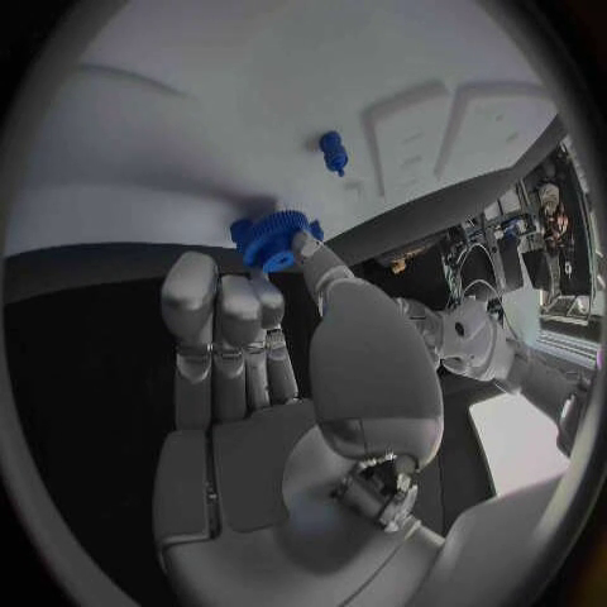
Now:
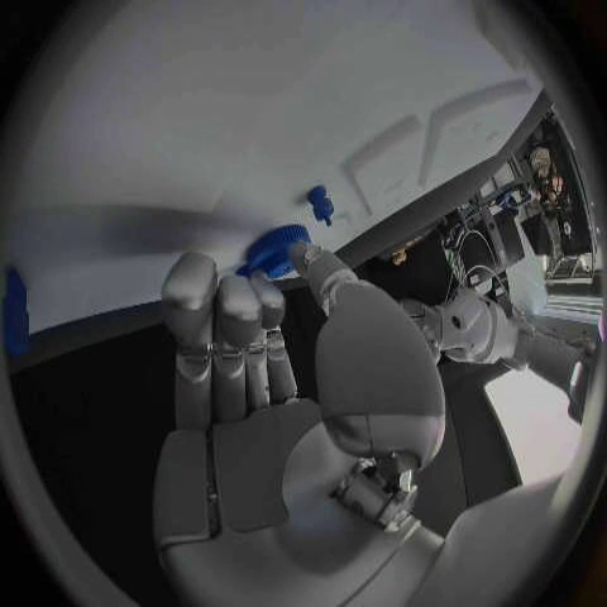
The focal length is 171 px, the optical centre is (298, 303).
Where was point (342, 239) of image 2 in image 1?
[348, 219]
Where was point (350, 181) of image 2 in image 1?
[368, 139]
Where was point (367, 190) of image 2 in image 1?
[384, 154]
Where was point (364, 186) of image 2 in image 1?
[382, 148]
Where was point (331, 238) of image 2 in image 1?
[338, 211]
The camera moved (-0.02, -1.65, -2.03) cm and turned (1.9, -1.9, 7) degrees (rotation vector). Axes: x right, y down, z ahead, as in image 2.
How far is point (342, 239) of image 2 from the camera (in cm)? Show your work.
Match in image 1: (348, 219)
Lens distortion: too large to triangulate
Depth by eye ≈ 22.9 cm
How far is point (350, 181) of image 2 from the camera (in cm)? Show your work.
Match in image 1: (368, 139)
Lens distortion: too large to triangulate
Depth by eye ≈ 10.7 cm
